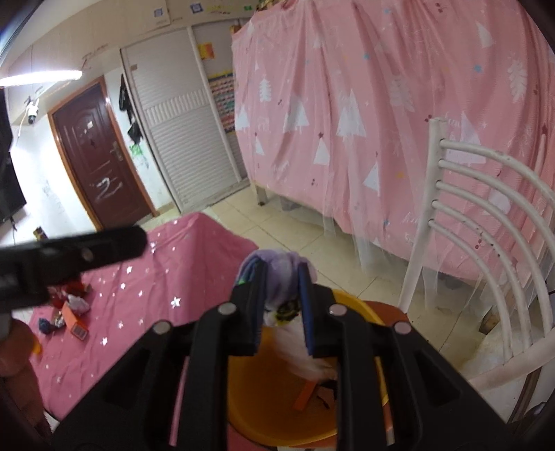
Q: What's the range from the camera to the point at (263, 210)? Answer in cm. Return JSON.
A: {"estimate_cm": 186.5}
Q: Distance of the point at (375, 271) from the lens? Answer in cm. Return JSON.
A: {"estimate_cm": 100.4}
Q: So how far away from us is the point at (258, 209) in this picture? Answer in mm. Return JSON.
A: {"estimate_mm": 1918}
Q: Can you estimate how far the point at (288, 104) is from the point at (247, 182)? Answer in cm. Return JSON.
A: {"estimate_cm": 140.9}
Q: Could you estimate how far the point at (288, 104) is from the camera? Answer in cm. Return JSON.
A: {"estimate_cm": 108.8}
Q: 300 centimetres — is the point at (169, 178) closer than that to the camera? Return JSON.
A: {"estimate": true}
